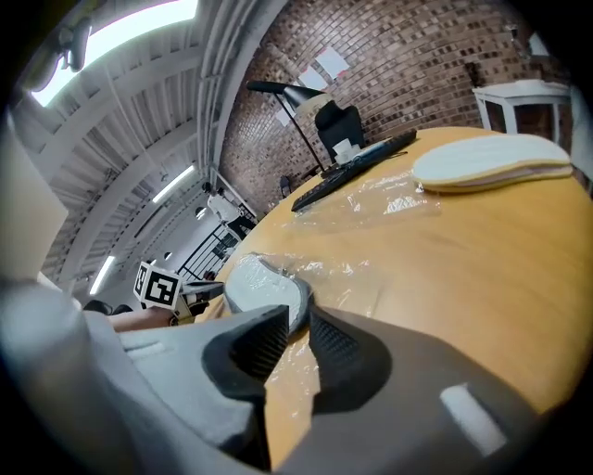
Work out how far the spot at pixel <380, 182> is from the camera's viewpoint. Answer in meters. 0.254 meters
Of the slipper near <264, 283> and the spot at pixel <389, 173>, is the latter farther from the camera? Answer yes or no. Yes
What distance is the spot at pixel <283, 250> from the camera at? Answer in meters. 0.318 meters
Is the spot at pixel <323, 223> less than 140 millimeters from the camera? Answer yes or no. No
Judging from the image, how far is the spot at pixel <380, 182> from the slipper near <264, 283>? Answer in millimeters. 294 millimeters
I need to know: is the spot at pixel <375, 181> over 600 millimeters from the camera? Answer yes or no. No
